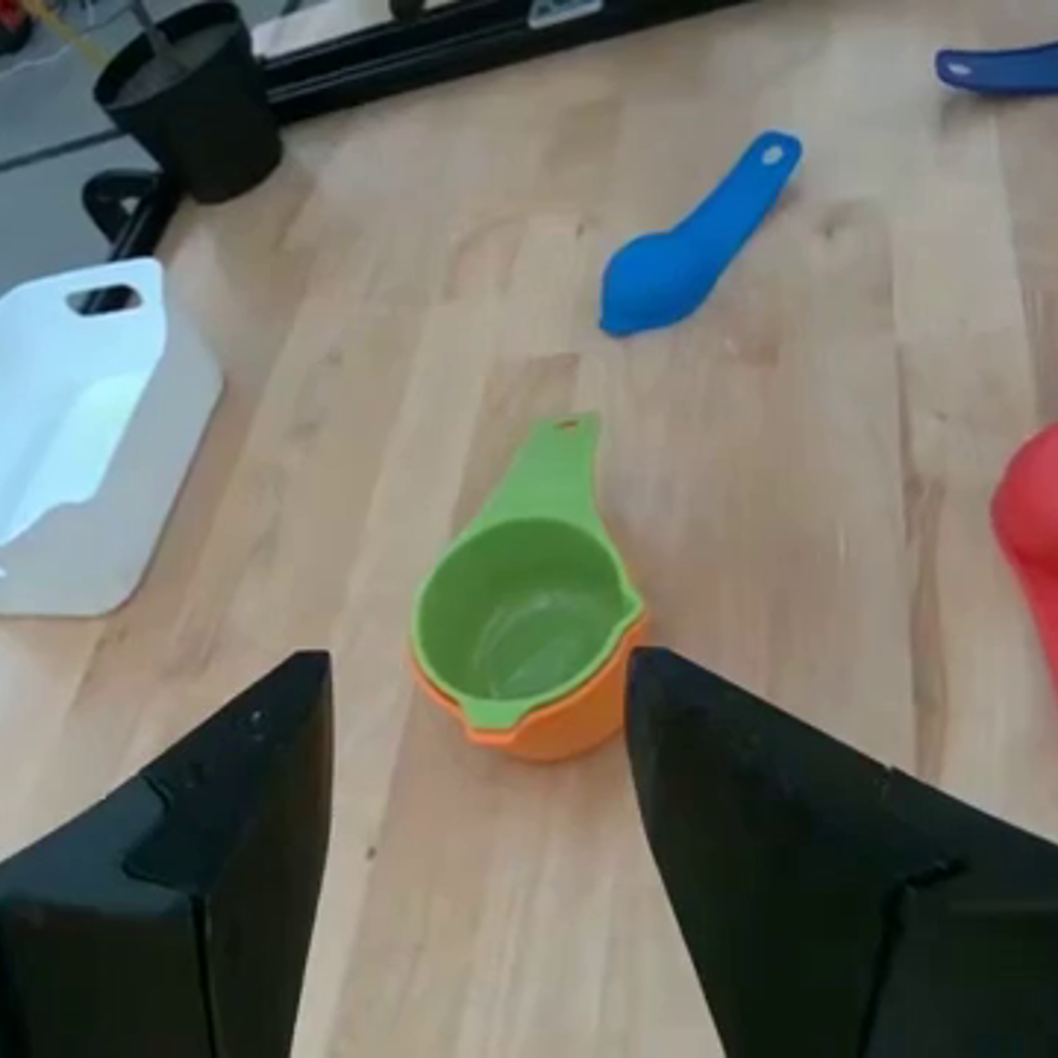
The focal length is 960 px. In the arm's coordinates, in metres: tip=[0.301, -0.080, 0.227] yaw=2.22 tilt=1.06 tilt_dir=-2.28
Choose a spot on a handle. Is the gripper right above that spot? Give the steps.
Handle: at (548, 486)
Spot straight below the gripper: below the image
Error right in the image ≈ -0.019 m
Error up in the image ≈ 0.187 m
Image right, in the arm's axes = (cos(yaw), sin(yaw)) = (cos(2.22), sin(2.22)) = (-0.605, 0.797)
Image up, in the arm's axes = (-sin(yaw), cos(yaw)) = (-0.797, -0.605)
Move = error right × image right + error up × image up = -0.019 × (-0.605, 0.797) + 0.187 × (-0.797, -0.605) = (-0.138, -0.128) m
Goal = tip + move = (0.301, -0.080) + (-0.138, -0.128) = (0.163, -0.208) m
Length of the move = √((-0.138)² + (-0.128)²) = 0.188 m
Lined up (within 0.02 m)? 0.188 ≥ 0.02, so no
